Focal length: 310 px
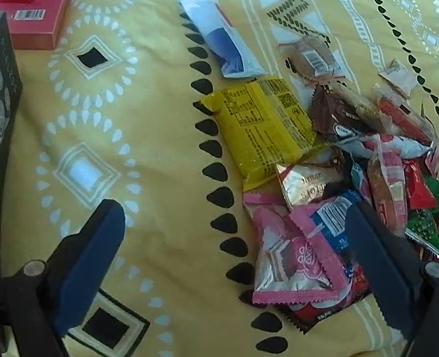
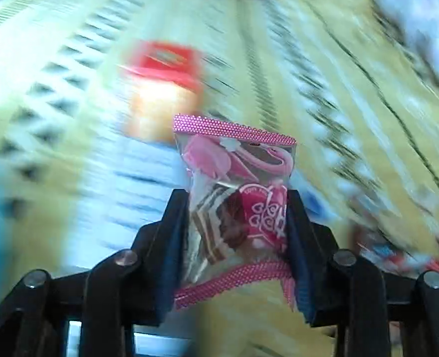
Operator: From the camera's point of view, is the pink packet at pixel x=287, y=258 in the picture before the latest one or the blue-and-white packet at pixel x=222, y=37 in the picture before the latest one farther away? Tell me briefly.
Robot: That would be the blue-and-white packet.
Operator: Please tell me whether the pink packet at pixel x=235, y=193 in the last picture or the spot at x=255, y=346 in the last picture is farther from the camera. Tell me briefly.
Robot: The spot at x=255, y=346 in the last picture sits farther back.
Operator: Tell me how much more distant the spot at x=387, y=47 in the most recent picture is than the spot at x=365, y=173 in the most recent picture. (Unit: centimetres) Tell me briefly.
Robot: Roughly 40.4 cm farther from the camera.
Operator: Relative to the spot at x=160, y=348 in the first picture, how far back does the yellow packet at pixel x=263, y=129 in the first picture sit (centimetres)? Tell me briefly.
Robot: Roughly 6.8 cm farther from the camera.
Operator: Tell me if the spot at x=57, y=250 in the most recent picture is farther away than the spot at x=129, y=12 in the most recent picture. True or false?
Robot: false
